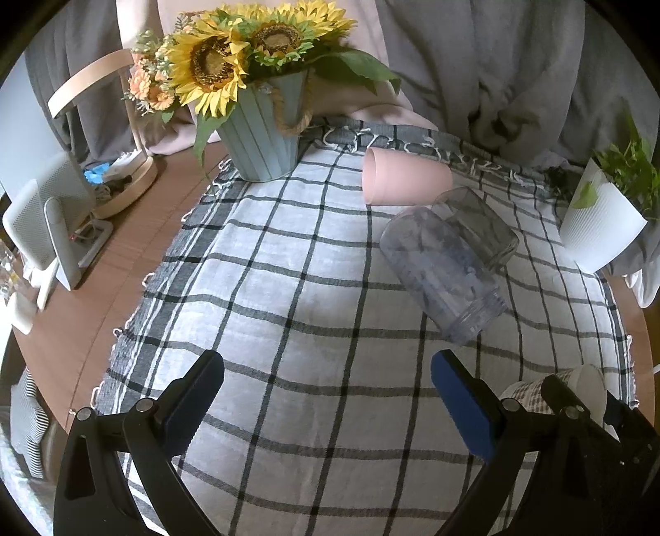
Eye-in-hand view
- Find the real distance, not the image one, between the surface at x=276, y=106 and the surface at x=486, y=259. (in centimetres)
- About 28.9 centimeters
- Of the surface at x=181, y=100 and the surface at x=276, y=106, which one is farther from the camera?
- The surface at x=276, y=106
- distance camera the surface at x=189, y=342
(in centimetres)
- About 21.4 centimeters
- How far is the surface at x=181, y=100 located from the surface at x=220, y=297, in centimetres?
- About 20.8 centimeters
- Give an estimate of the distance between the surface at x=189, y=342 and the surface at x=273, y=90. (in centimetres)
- About 28.4 centimeters
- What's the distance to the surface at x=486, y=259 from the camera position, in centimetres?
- About 21.3 centimeters
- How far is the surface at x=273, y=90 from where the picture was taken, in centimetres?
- About 22.3 centimeters
